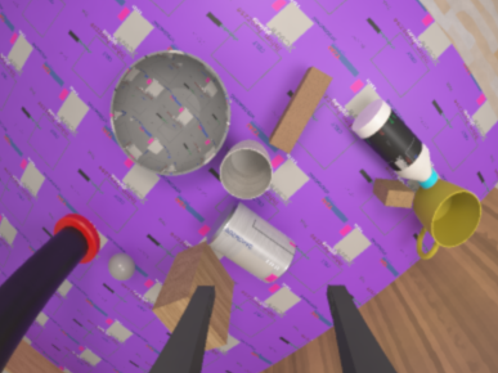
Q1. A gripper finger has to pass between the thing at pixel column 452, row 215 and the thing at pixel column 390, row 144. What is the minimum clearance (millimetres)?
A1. 9 mm

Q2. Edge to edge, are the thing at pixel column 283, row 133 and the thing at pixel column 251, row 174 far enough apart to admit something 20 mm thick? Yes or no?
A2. no

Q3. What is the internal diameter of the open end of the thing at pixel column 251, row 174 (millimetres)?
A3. 58 mm

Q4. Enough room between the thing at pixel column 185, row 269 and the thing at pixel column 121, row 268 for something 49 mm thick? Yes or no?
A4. yes

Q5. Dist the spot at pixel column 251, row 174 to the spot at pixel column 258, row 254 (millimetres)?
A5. 111 mm

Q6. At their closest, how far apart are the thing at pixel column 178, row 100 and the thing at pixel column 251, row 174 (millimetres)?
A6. 11 mm

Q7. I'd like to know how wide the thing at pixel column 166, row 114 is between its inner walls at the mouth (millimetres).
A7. 150 mm

